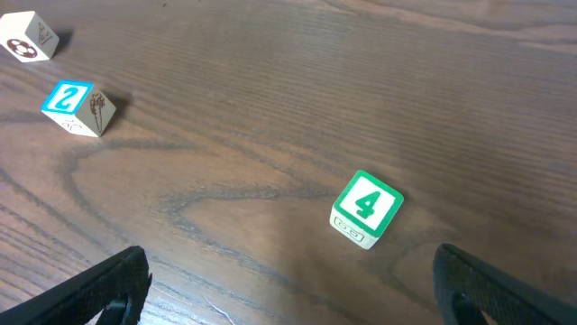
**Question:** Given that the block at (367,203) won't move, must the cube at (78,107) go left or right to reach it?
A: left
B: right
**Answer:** B: right

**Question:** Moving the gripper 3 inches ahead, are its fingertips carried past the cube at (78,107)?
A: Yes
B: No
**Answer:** B: No

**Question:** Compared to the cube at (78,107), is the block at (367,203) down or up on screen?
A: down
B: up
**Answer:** A: down

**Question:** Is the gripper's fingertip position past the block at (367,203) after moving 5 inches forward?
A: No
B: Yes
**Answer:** B: Yes

